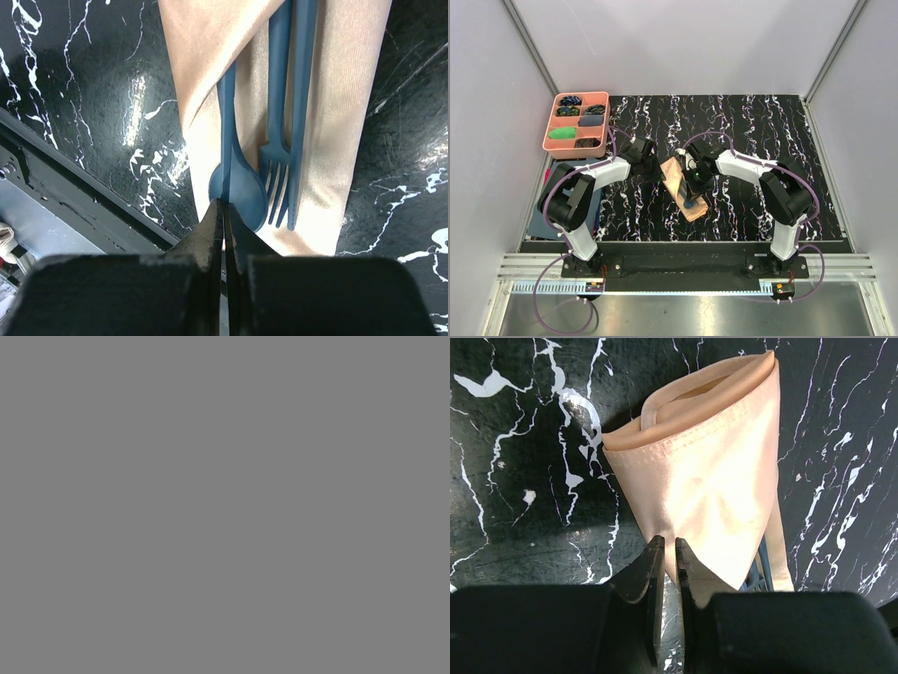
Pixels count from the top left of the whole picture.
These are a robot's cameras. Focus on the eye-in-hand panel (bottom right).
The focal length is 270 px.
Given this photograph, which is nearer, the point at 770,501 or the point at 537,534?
the point at 537,534

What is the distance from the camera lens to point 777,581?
24.1 centimetres

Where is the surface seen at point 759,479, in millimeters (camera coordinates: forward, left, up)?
(152, -47, 17)

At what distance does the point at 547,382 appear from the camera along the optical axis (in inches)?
4.35

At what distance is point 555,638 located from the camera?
30mm

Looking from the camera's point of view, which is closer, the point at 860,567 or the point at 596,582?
the point at 596,582

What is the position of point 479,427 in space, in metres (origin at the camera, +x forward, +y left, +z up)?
(0.106, 0.077, 0.032)

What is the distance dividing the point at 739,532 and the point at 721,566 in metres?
0.03

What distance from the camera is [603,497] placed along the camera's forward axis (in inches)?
5.67

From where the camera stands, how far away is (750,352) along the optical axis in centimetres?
14.9

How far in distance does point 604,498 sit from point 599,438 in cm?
3.2

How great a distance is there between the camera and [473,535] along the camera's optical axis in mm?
122

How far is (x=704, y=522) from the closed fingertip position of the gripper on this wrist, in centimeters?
2.2

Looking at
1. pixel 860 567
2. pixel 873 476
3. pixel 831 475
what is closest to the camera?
pixel 831 475

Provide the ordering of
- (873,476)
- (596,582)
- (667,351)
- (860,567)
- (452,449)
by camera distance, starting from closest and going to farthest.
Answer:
(452,449), (667,351), (596,582), (873,476), (860,567)

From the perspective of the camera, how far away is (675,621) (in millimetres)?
219

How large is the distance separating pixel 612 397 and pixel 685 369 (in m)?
0.04

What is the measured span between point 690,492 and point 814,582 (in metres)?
0.25

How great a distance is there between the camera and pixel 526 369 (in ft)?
0.35

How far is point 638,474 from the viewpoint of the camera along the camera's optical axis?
121mm

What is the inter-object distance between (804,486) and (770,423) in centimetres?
11.2

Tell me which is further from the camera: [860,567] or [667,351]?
[860,567]

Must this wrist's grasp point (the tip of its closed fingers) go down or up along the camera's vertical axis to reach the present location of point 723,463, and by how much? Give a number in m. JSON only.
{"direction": "up", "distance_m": 0.041}

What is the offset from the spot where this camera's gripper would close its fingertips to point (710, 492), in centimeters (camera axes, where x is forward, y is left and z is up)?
(-0.6, -2.1, 2.7)

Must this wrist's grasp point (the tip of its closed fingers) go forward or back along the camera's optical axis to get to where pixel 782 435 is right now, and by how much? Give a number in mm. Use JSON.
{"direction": "forward", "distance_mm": 38}

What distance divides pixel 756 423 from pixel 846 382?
0.12 m

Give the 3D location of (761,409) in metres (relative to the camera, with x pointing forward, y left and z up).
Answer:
(0.122, -0.039, 0.044)
